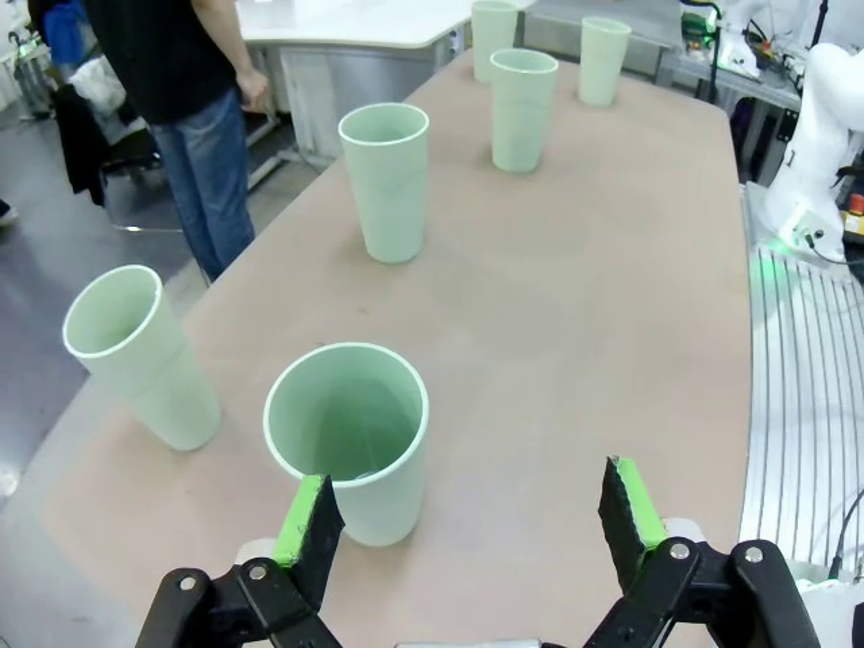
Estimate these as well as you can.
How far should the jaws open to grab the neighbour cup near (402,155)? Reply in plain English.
From the image, the width of the neighbour cup near (402,155) is estimated at 7.6 centimetres.
